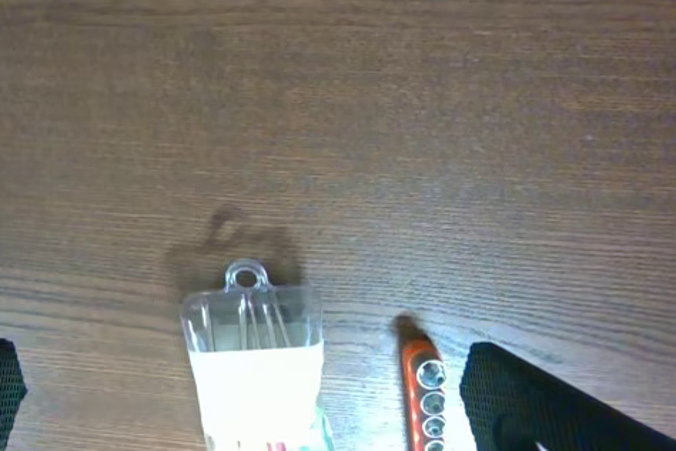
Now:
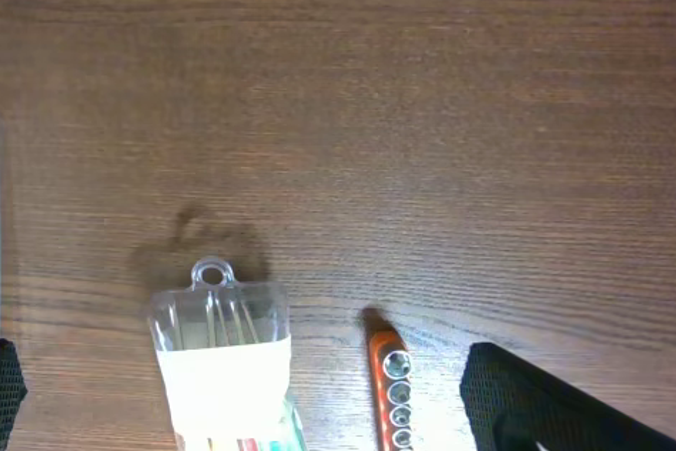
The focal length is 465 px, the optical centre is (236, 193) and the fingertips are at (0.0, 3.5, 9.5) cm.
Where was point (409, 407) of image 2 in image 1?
[442, 418]
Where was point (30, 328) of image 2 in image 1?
[64, 325]
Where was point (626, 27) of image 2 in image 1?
out of view
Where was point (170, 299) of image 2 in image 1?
[203, 300]
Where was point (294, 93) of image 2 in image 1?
[333, 97]
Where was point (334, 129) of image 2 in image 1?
[372, 134]
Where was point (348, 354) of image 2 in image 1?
[380, 362]
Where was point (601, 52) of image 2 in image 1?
[654, 57]
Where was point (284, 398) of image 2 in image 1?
[315, 404]
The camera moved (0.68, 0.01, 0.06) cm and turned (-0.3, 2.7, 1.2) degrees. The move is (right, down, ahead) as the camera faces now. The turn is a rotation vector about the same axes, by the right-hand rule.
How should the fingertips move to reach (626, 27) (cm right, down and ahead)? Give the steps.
Match in image 1: out of view, so can't triangulate
Depth ≈ 22.6 cm
Right of the camera ≈ 19.2 cm
Down from the camera ≈ -8.2 cm
Offset = (right, down, depth) - fingertips = (19.2, -8.2, 22.6) - (0.0, 3.5, 9.5) = (19.2, -11.7, 13.1) cm
If I closed now, would that point be between the fingertips? no
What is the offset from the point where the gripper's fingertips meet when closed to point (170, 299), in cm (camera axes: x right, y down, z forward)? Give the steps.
Match in image 1: (203, 300)
Lens distortion: small
Without the rotation = (203, 300) rotated by (0.3, -2.7, -1.2) degrees = (183, 299)
Disparity in x = 183 - 170 = 13 px
Pixels from centre = 183 - 236 = -53 px
Depth = (focal length · move right - pixels from centre · move ahead) / disparity = (465 · 0.68 - (-53) · 0.06) / 13 = (316.2 - (-3.18)) / 13 = 319.38 / 13 = 24.6 cm
Right of the camera = (x - centre x) · depth / focal length = (170 - 236) · 24.6 / 465 = -3.5 cm
Down from the camera = (y - centre y) · depth / focal length = (299 - 193) · 24.6 / 465 = 5.6 cm
Offset = (right, down, depth) - fingertips = (-3.5, 5.6, 24.6) - (0.0, 3.5, 9.5) = (-3.5, 2.1, 15.1) cm
If I closed now, would that point be between the fingertips? no
